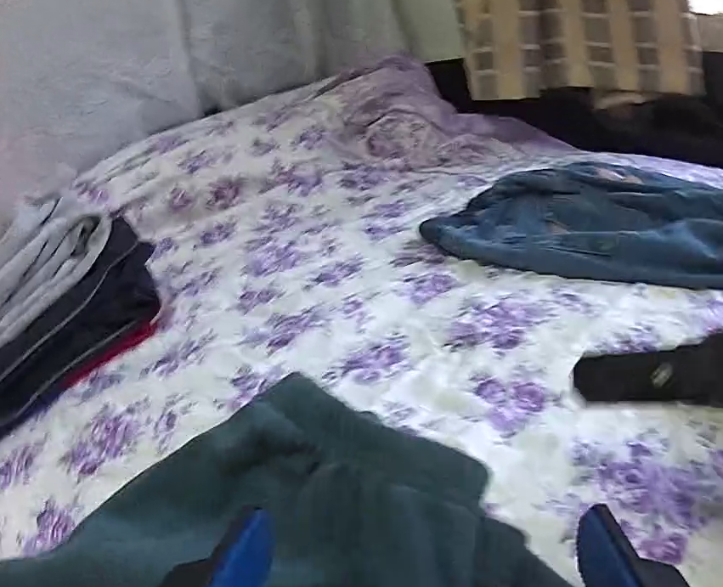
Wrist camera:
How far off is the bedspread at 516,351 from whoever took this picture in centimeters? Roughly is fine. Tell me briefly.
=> The depth is 29 centimetres.
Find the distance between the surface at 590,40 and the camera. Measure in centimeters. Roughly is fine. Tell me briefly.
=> Depth: 70 centimetres.
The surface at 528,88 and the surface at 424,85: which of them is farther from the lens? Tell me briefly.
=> Looks like the surface at 424,85.
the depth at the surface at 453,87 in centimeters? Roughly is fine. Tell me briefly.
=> Roughly 89 centimetres.
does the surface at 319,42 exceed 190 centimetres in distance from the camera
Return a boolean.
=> False
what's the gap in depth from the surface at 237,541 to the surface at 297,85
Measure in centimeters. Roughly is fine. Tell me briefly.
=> Close to 82 centimetres.
